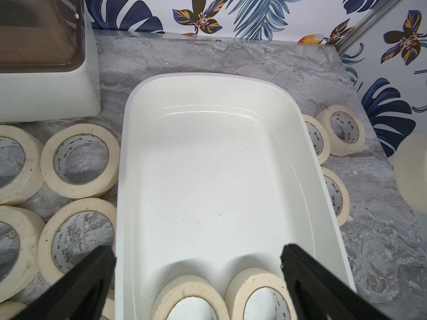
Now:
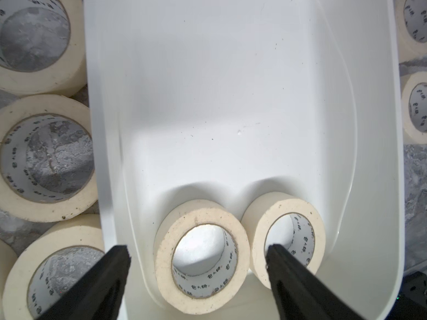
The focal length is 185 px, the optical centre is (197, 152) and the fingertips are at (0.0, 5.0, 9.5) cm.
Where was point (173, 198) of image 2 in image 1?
[167, 274]
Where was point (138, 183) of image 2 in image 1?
[141, 261]
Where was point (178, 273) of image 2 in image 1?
out of view
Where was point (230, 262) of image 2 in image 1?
out of view
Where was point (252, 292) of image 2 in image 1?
out of view
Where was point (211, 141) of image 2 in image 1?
[198, 224]
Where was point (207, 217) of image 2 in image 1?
[192, 290]
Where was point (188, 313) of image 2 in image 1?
out of view
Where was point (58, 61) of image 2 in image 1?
[99, 176]
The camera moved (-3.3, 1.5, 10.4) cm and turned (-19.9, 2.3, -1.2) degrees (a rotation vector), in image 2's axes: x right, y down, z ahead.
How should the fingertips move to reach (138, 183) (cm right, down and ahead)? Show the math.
In image 1: (141, 261)
Lens distortion: small
With the camera's turn undone = (141, 261) rotated by (19.9, -2.3, 1.2) degrees = (139, 186)
Shift in y = 186 - 183 = 3 px, too small to triangulate
Depth ~ 22.7 cm
Right of the camera = (x - centre x) * depth / focal length = (138 - 197) * 22.7 / 185 = -7.2 cm
Down from the camera = (y - centre y) * depth / focal length = (183 - 152) * 22.7 / 185 = 3.8 cm
Offset = (right, down, depth) - fingertips = (-7.2, 3.8, 22.7) - (0.0, 5.0, 9.5) = (-7.2, -1.2, 13.2) cm
Between the fingers? no
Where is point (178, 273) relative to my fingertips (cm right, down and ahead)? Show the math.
In image 1: out of view, so can't triangulate
Depth ~ 23.5 cm
Right of the camera ~ -2.4 cm
Down from the camera ~ 14.4 cm
Offset = (right, down, depth) - fingertips = (-2.4, 14.4, 23.5) - (0.0, 5.0, 9.5) = (-2.4, 9.4, 14.0) cm
Between the fingers? no
